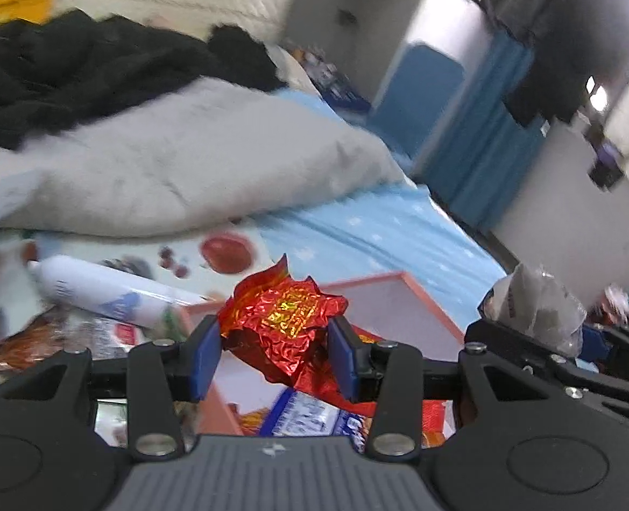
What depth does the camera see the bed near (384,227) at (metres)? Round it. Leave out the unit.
0.88
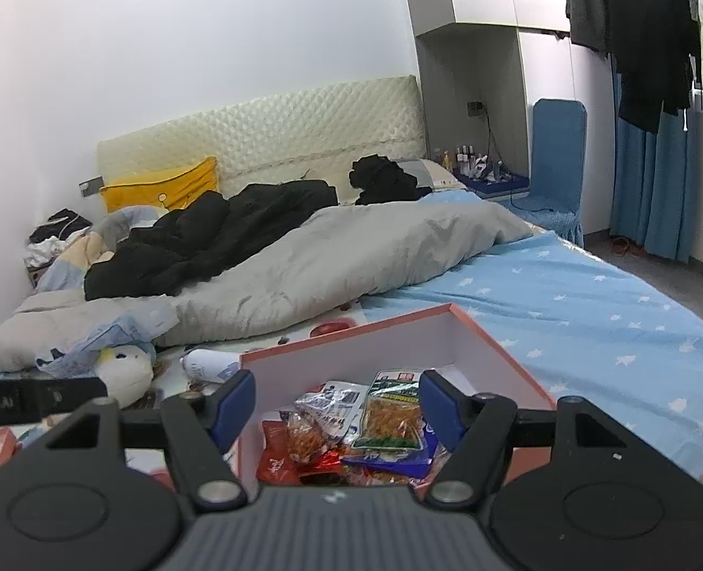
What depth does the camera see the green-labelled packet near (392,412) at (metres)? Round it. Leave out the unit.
0.50
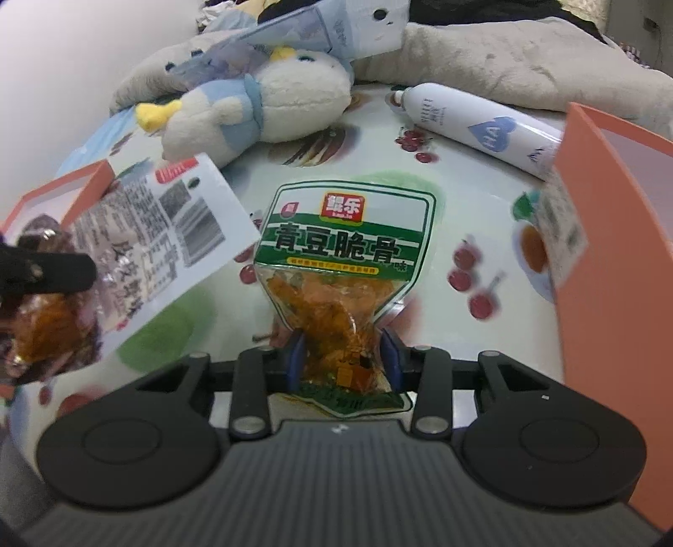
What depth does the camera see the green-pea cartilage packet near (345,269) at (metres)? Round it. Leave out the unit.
0.14
